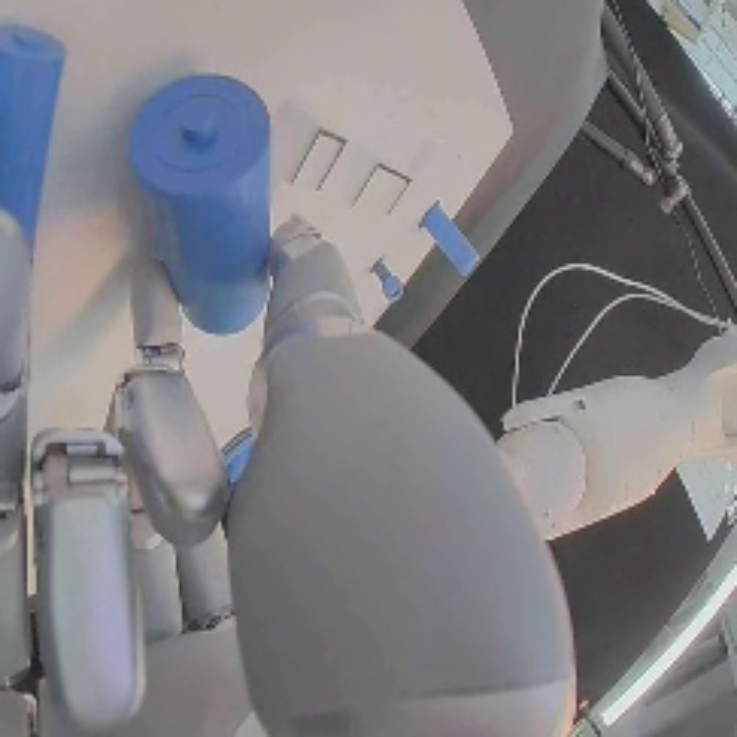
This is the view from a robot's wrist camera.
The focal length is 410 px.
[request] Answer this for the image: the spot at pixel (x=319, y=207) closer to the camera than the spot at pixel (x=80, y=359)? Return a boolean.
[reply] False
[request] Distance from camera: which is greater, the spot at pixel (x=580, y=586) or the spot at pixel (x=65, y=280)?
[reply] That would be the spot at pixel (x=580, y=586).
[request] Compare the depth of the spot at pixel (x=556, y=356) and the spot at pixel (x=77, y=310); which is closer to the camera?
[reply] The spot at pixel (x=77, y=310) is closer to the camera.
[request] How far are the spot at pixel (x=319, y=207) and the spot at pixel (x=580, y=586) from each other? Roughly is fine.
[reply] Roughly 113 cm in a straight line.
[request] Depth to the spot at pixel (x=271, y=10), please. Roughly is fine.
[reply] The camera is 9 cm from the spot at pixel (x=271, y=10).
